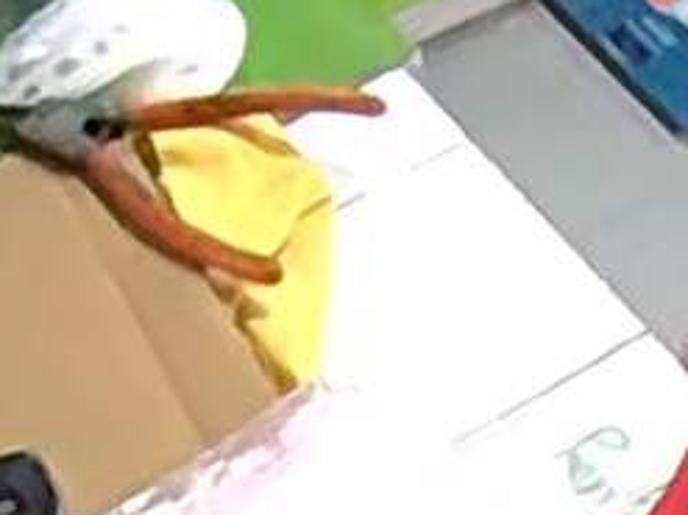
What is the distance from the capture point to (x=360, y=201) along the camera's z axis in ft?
2.290

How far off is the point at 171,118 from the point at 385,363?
13.4 centimetres

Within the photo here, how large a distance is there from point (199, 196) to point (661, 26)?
112.4cm

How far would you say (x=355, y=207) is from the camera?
697 mm

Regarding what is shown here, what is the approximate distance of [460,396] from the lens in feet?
2.064

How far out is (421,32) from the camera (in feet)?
5.658

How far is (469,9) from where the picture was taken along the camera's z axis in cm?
174.2

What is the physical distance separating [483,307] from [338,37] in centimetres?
26.7

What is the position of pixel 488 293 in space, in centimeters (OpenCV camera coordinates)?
(5.2, 1.3, 65.9)

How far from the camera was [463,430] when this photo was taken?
24.48 inches

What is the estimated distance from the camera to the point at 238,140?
0.706 m

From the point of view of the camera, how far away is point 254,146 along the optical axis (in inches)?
27.85

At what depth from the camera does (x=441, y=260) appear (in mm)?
672

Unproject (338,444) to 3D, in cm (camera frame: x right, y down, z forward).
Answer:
(-0.1, 6.1, 61.3)

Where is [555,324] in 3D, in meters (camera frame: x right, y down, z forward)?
(0.074, 0.024, 0.647)
